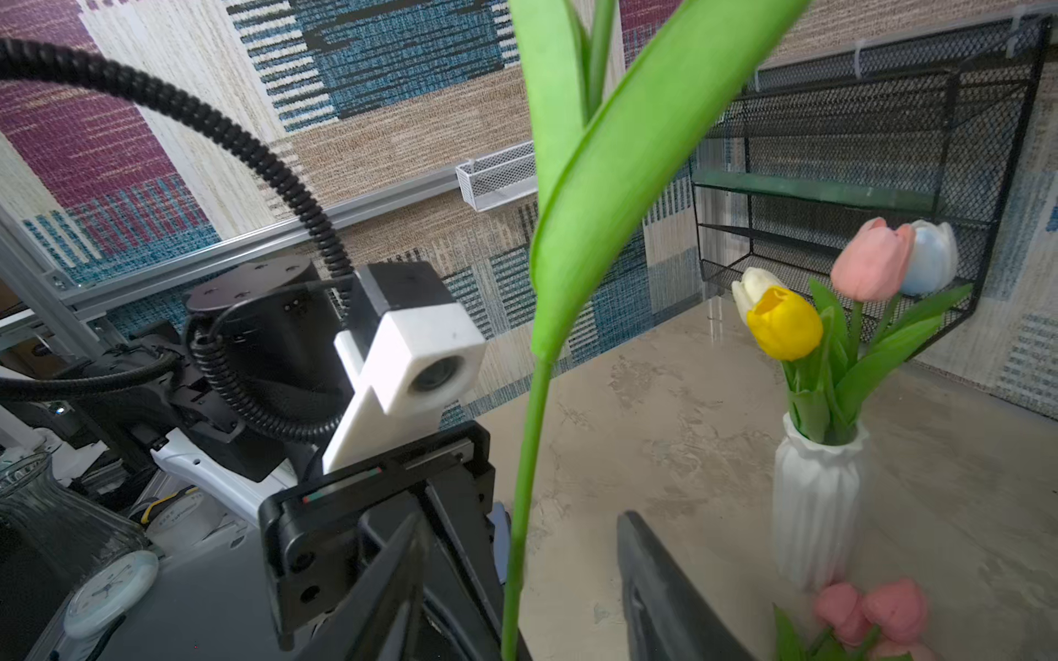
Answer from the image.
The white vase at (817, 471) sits 29.1 centimeters from the camera.
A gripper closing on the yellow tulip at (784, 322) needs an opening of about 4.2 centimeters.
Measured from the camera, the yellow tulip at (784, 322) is 21.2 centimeters away.
